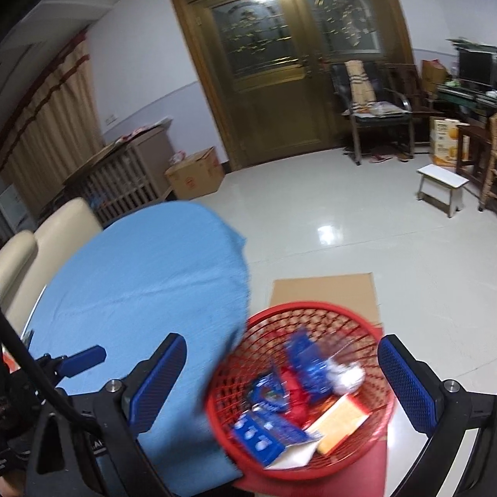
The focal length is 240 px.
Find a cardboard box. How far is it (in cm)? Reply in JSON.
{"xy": [323, 289], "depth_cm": 50.7}
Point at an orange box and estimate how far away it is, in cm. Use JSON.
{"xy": [340, 423], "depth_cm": 24.8}
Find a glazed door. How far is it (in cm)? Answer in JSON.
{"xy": [288, 70], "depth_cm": 177.3}
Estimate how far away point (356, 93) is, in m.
1.739
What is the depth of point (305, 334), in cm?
34.5
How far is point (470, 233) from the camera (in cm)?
103.4
